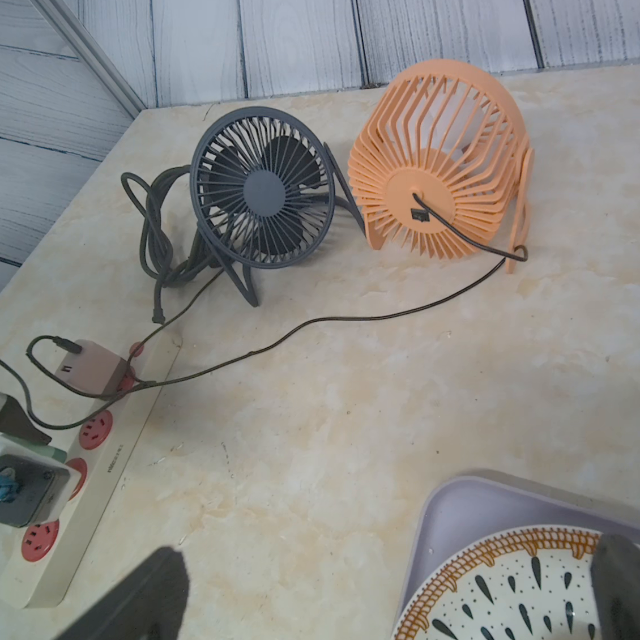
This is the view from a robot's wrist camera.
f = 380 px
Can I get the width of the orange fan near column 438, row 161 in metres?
0.144 meters
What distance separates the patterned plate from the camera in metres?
0.217 meters
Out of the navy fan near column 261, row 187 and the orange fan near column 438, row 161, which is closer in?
the orange fan
